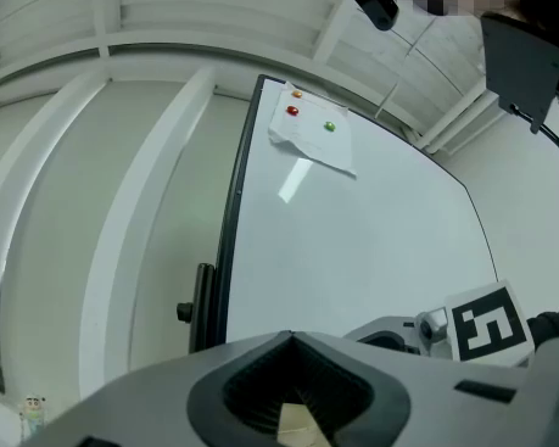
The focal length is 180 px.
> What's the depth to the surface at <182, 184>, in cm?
81.2 cm
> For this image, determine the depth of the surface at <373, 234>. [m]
0.326 m
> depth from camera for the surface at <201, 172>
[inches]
34.5 in
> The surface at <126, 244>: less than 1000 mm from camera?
yep
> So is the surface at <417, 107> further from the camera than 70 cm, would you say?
yep
